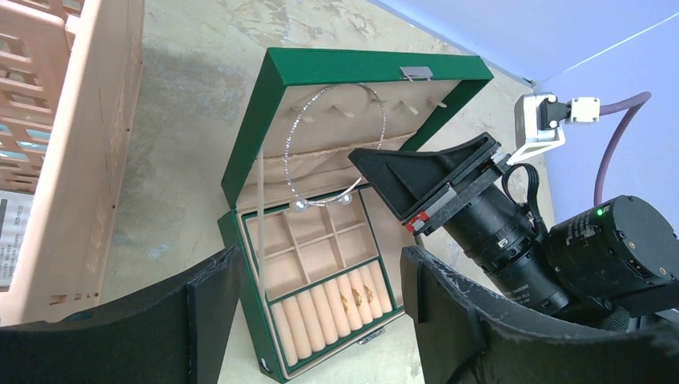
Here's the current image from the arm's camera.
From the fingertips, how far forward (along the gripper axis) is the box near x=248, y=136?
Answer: 12.6 centimeters
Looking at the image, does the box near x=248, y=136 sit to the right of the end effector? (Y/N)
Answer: N
